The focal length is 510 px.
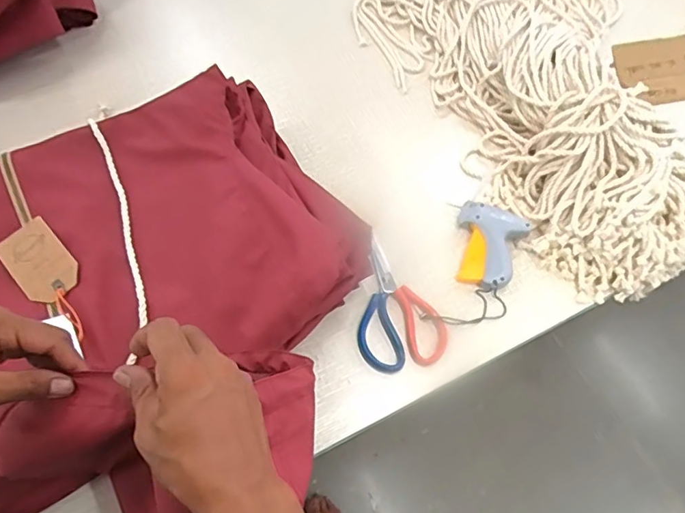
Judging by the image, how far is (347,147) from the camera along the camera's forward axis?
783mm

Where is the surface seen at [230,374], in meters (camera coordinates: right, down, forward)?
(-0.071, 0.075, 0.320)

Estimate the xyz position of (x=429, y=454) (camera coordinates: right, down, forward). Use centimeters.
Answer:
(22.0, 50.4, 126.9)

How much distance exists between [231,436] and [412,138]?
1.959ft

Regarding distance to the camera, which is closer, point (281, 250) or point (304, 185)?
point (281, 250)

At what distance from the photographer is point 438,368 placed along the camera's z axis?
0.616m

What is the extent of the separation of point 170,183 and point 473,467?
105.2 centimetres

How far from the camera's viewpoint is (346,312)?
64.5 centimetres

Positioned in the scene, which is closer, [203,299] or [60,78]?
[203,299]

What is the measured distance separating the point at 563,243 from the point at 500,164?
151 millimetres

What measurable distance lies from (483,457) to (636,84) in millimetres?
932

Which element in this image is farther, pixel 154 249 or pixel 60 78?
pixel 60 78

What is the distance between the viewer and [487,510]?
1224 millimetres

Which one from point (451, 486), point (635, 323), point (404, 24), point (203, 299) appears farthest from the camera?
point (635, 323)

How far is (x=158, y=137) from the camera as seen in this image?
0.612 meters

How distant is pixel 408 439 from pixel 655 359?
75.6 cm

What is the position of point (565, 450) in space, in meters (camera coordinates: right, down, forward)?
(0.561, 0.491, 1.268)

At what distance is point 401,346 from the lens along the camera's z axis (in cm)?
63.1

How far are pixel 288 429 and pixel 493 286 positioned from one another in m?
0.357

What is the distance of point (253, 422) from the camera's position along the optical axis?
0.308 metres

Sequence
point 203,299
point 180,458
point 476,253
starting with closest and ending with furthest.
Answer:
point 180,458 < point 203,299 < point 476,253

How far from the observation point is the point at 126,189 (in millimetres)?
589

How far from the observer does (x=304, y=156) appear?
0.766 meters
